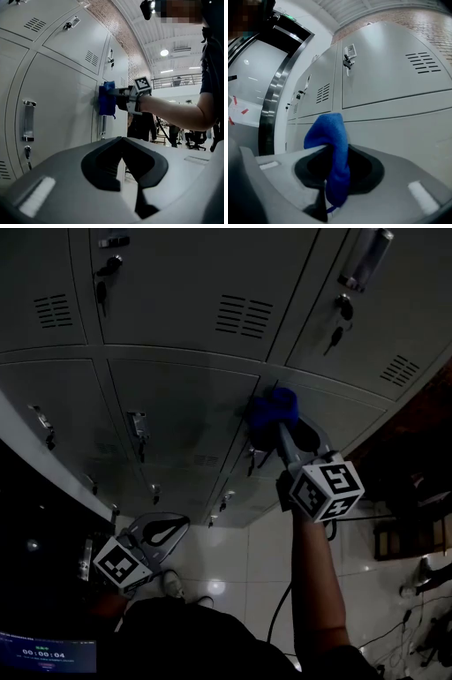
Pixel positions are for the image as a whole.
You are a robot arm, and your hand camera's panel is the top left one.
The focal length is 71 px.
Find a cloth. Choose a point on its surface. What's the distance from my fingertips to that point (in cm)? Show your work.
Where the fingertips would meet: at (126, 136), depth ≈ 11.0 cm
Cloth: at (105, 99), depth ≈ 31.0 cm
Ahead = object depth - fingertip depth = 31.0 - 11.0 = 20.0 cm
Right of the fingertips ≈ -7.9 cm
Down from the fingertips ≈ -7.0 cm
Total distance = √(ahead² + right² + down²) = √(20.0² + (-7.9)² + (-7.0)²) = 22.6 cm
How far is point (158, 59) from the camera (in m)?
4.126
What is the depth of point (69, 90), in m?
0.209
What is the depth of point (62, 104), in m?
0.186
